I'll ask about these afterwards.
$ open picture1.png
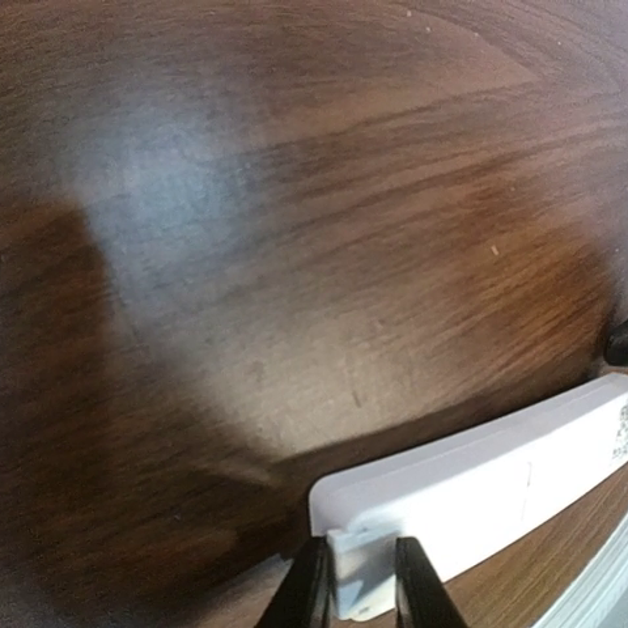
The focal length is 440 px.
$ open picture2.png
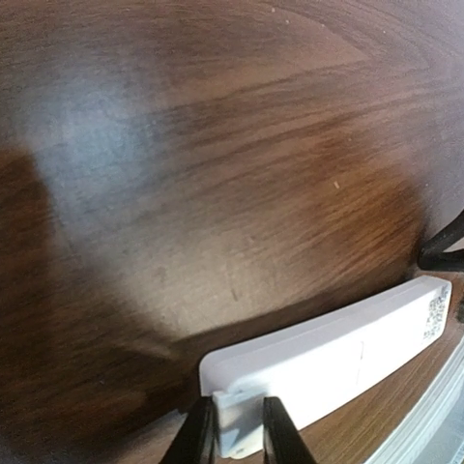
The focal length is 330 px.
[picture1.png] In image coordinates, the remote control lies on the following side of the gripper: right.
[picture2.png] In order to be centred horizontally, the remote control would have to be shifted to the left.
